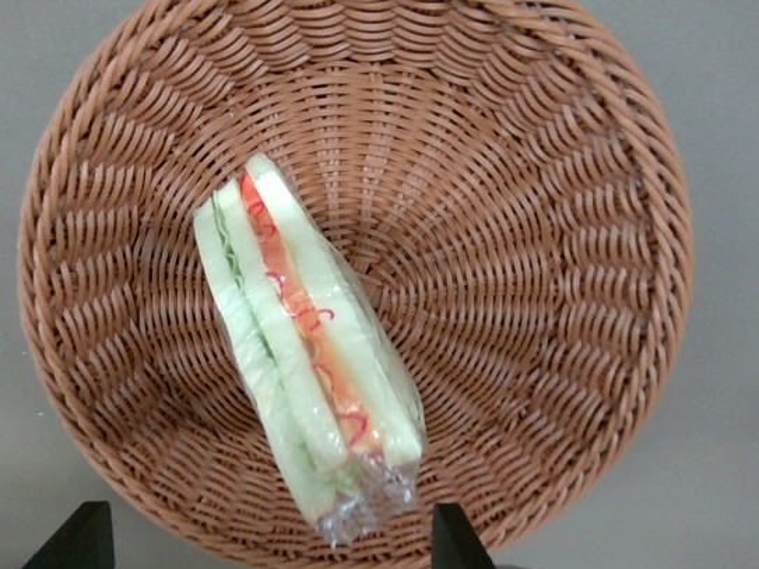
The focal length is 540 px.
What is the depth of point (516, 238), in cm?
26.6
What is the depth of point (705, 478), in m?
0.327
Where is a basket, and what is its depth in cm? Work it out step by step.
Location: (475, 144)
Endpoints: (20, 287), (689, 287)
Size in pixels = 689 - 20 = 669 px
Real size ≈ 29.0 cm
Depth = focal length * real size / size in pixels = 540 * 29.0 / 669 = 23.4 cm
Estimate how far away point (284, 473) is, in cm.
18.9
